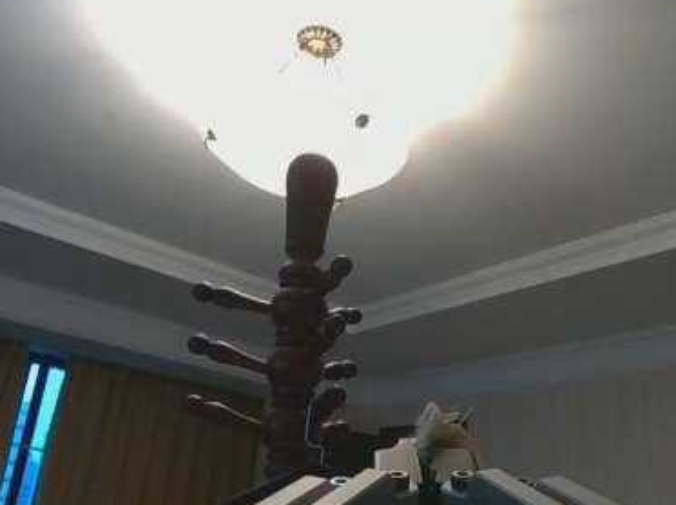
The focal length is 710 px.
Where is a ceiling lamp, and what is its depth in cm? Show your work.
Pixel: (309, 4)
Edge pixels: (93, 27), (510, 27)
Size in pixels = 510 - 93 = 417 px
True size: about 123.4 cm
Depth = focal length * true size / size in pixels = 710 * 123.4 / 417 = 210.1 cm
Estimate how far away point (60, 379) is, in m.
4.859
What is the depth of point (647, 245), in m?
3.004
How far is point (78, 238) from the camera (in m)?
3.444
